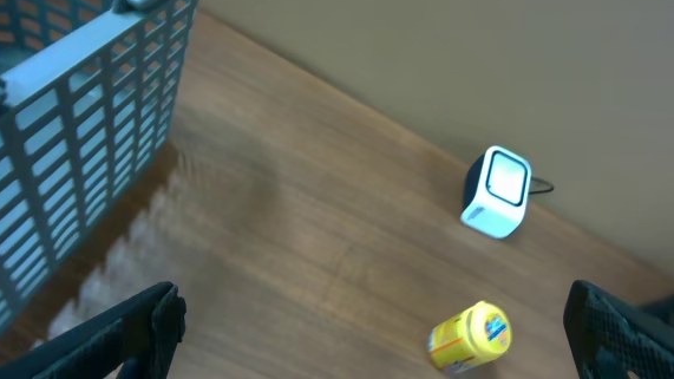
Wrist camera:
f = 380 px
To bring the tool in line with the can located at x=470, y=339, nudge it right.
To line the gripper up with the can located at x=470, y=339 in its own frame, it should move 0.100 meters right and 0.263 meters down.
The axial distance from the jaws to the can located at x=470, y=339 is 0.207 meters.
